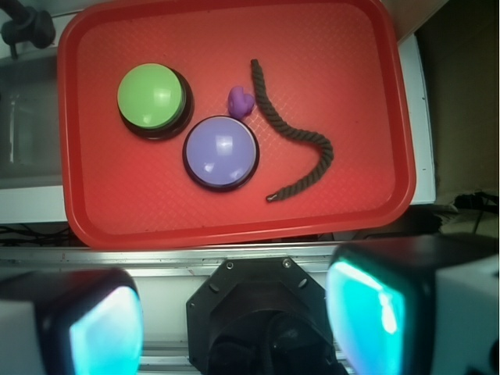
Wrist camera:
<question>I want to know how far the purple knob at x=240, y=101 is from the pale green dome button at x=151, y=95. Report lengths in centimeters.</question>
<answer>9.4 cm.</answer>
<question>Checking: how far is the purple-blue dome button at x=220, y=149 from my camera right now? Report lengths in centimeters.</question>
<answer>26.8 cm.</answer>
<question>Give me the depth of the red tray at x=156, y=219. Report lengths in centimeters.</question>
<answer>29.8 cm.</answer>
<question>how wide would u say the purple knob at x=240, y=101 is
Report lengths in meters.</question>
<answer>0.029 m.</answer>
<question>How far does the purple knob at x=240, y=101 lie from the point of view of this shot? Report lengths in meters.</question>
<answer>0.273 m.</answer>
